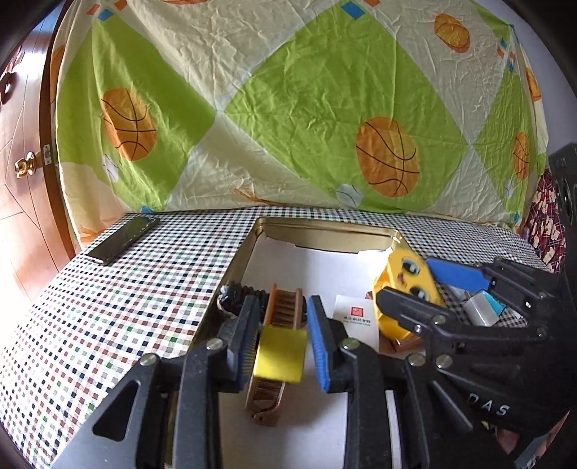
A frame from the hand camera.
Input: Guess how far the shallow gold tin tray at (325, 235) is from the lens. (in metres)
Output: 0.296 meters.
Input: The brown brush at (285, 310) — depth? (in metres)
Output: 0.139 meters.
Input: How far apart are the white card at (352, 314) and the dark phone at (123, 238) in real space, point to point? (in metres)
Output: 0.375 meters.
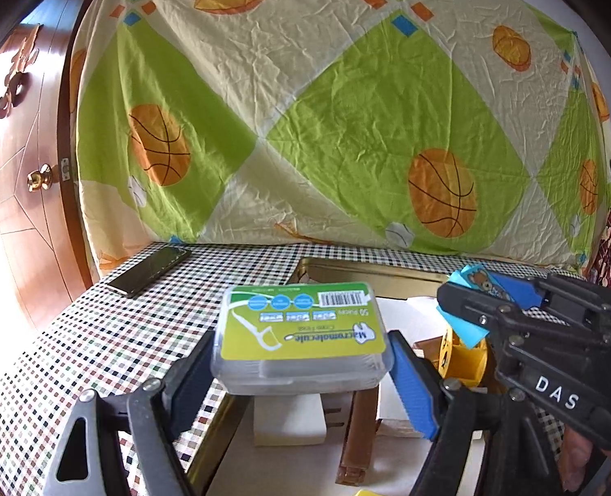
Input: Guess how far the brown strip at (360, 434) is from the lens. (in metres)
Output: 0.117 meters.
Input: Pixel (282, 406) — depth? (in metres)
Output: 0.140 meters.
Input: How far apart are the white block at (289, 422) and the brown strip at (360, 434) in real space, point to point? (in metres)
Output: 0.046 meters.
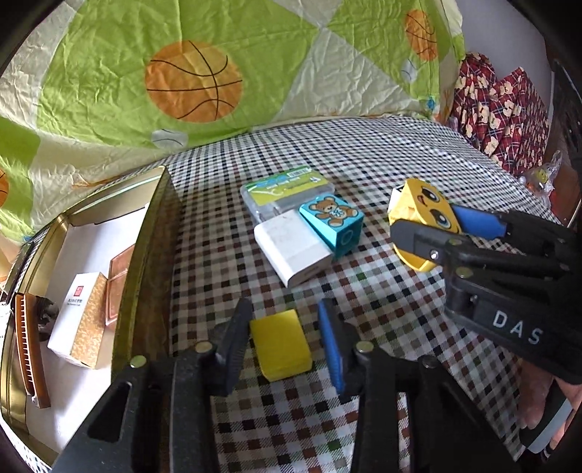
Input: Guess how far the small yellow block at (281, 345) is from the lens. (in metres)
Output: 0.102 meters.
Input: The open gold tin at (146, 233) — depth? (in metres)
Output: 0.134 meters.
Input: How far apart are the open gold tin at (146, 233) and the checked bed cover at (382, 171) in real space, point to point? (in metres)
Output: 0.266 meters.
